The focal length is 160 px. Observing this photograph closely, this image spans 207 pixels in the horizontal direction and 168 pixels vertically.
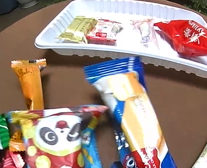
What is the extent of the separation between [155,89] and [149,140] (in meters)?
0.08

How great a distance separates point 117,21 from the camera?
11.11 inches

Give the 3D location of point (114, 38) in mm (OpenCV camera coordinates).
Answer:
(17, -67, 229)

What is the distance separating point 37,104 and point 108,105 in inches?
2.84

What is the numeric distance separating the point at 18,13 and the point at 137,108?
215.0 cm

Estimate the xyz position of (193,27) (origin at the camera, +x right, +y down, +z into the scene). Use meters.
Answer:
(0.126, -0.084, 0.193)

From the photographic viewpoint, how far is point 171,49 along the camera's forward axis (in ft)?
0.72

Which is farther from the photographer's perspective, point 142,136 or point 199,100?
point 199,100

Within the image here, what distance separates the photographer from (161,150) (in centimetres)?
10.2

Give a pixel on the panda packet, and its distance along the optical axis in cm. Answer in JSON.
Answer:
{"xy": [63, 165], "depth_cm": 8.8}

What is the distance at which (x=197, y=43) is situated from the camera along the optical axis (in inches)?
7.20

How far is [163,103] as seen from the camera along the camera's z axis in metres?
0.16

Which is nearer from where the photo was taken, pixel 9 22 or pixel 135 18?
pixel 135 18

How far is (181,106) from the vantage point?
15.8cm

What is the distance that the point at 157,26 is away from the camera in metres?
0.25

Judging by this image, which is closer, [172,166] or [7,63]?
[172,166]

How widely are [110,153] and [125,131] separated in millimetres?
33

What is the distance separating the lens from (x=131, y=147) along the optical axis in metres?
0.10
